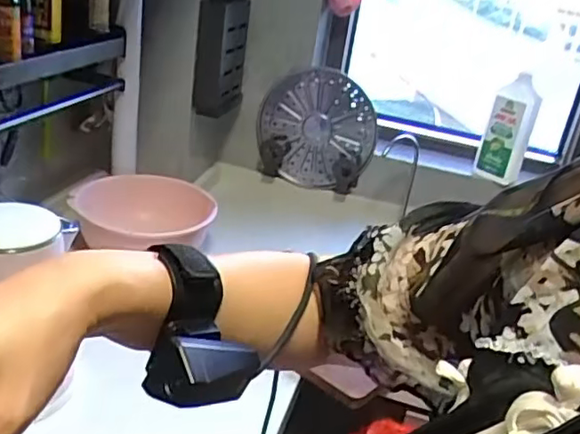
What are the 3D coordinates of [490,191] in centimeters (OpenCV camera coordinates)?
(42.4, -5.4, 131.2)

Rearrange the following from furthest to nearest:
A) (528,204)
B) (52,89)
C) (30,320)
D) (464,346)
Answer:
1. (52,89)
2. (464,346)
3. (528,204)
4. (30,320)

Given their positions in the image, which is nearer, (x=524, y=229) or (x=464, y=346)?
(x=524, y=229)

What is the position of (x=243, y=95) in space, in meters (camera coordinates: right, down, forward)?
(-0.092, -0.239, 1.222)

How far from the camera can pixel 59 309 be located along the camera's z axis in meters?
0.288

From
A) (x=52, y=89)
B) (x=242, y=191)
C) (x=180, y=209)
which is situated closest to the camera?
(x=52, y=89)

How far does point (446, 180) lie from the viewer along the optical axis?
128.8 centimetres

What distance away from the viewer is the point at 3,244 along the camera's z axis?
2.209 feet

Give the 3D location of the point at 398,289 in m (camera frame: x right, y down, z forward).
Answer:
(0.065, 0.043, 0.371)

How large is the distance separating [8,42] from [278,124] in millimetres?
583

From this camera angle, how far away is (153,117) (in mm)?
1178

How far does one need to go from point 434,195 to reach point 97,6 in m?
0.753

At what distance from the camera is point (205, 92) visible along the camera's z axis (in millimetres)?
1138

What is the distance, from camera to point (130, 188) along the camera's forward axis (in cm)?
107.7

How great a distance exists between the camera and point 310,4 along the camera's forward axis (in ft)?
4.047

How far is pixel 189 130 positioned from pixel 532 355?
3.357 ft

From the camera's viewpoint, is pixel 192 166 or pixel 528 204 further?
pixel 192 166

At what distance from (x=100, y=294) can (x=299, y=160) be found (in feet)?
3.357

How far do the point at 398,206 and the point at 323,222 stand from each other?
164 millimetres

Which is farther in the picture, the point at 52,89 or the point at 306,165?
the point at 306,165

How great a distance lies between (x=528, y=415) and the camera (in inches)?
9.22

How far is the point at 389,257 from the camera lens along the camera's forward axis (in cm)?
37.2

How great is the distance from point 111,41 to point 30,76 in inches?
5.82
